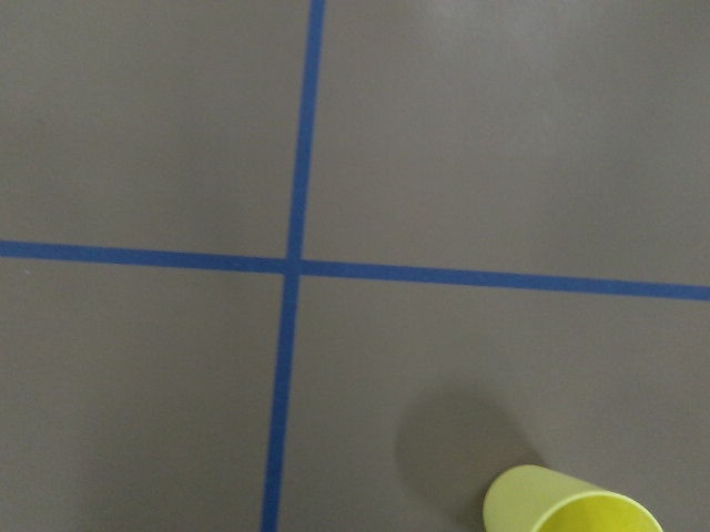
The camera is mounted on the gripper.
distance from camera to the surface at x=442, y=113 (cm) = 32.0
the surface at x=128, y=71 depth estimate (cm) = 30.3
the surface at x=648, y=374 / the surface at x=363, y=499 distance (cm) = 19.5
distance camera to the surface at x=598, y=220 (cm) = 32.9
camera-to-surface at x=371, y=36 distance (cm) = 31.8
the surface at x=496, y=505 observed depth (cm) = 29.4
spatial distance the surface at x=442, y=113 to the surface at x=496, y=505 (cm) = 23.5
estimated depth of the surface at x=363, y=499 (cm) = 30.4
